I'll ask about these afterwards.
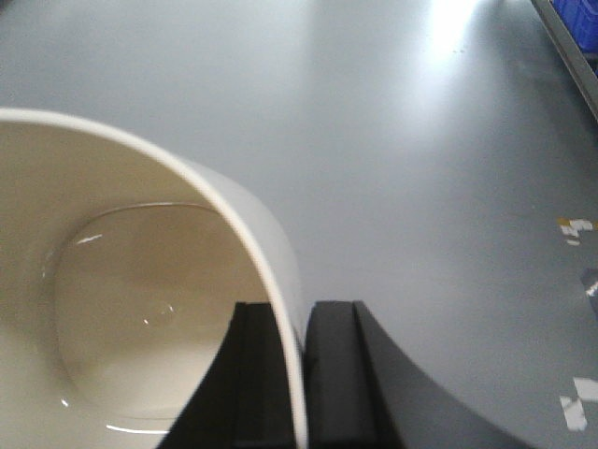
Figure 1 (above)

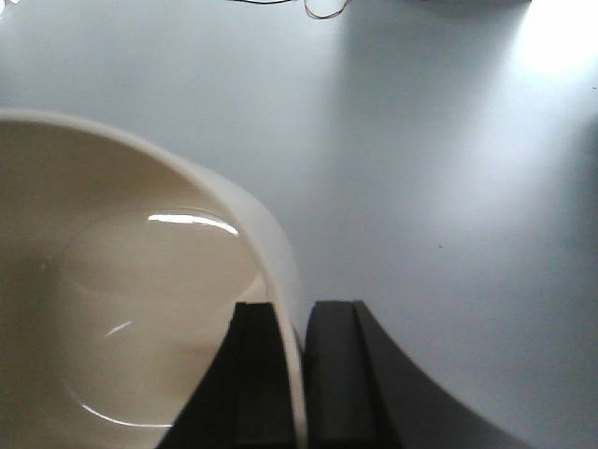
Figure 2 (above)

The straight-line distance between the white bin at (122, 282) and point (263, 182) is 1275 millimeters.
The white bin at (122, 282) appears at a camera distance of 166 millimeters.
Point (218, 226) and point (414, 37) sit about 2083 millimeters from each other.
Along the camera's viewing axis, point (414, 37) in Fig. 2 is 2029 millimeters out.
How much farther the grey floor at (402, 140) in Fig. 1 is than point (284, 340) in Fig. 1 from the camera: 1541 millimeters.
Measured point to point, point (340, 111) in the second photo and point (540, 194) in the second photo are 714 millimeters apart.
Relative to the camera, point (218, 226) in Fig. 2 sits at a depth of 167 millimeters.
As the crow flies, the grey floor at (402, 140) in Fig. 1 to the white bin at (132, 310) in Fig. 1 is 1545 millimeters.
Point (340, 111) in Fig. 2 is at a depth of 1677 millimeters.
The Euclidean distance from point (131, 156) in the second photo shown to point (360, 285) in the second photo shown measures 1093 millimeters.
